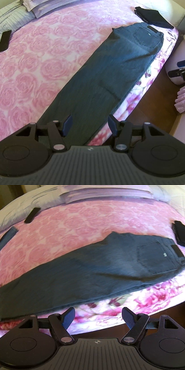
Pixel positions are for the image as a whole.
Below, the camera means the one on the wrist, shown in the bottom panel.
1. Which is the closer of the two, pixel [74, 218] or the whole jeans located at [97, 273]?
the whole jeans located at [97, 273]
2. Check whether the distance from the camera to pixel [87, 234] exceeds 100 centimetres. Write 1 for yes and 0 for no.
0
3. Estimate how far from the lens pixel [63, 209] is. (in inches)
24 inches
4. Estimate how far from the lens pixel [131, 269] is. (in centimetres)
33 centimetres
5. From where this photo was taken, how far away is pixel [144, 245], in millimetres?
370 millimetres
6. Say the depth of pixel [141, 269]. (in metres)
0.33 metres
